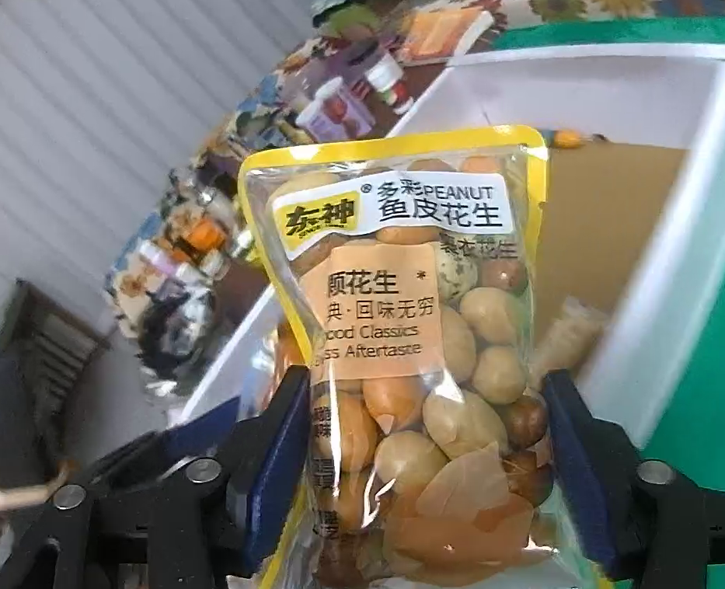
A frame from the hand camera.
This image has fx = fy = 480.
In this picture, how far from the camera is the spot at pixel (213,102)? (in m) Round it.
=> From the lens, the spot at pixel (213,102) is about 2.6 m away.
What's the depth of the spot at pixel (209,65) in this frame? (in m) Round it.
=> Seen from the camera, the spot at pixel (209,65) lies at a depth of 2.5 m.
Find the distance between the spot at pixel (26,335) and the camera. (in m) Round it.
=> In this image, the depth of the spot at pixel (26,335) is roughly 2.4 m.
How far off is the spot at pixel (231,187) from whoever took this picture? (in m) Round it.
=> The camera sees the spot at pixel (231,187) at a depth of 1.0 m.
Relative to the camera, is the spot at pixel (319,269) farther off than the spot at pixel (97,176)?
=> no
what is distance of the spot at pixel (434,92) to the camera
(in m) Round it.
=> The distance from the camera to the spot at pixel (434,92) is 0.5 m.
